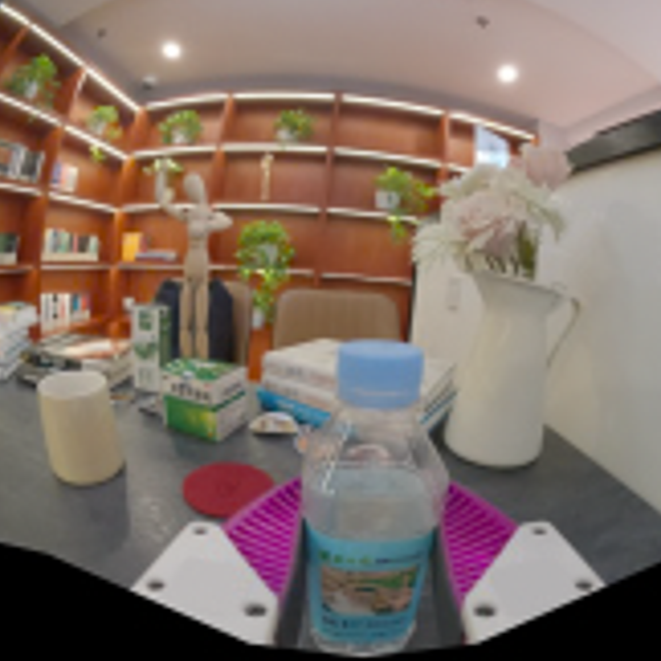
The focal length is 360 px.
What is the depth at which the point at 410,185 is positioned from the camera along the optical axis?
7.005 ft

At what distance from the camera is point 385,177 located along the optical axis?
2123 mm

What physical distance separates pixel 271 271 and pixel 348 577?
2283mm

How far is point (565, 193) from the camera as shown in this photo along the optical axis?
430mm

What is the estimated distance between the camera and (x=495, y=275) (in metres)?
0.324

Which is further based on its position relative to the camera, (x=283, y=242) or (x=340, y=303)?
(x=283, y=242)

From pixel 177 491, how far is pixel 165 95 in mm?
2963

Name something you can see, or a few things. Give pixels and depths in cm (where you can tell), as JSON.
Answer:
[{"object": "desk", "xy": [30, 491]}, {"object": "bookshelves", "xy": [71, 185]}, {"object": "white vase", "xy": [507, 348], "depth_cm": 33.3}, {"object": "white cup", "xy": [83, 426], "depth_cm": 24.8}, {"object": "water bottle", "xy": [373, 512]}]

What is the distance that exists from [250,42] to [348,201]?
138.1 centimetres

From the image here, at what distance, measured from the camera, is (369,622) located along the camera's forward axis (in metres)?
0.101

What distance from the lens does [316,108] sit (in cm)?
230.3

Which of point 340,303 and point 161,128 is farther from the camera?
point 161,128

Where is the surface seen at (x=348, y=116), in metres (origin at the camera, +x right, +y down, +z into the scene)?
(0.101, -1.604, 2.325)

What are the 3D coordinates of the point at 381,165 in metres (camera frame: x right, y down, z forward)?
(0.347, -1.197, 2.368)

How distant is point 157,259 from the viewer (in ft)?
7.784

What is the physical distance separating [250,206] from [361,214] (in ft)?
2.499

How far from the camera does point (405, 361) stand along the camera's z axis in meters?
0.102

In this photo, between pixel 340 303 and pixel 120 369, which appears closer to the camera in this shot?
pixel 120 369
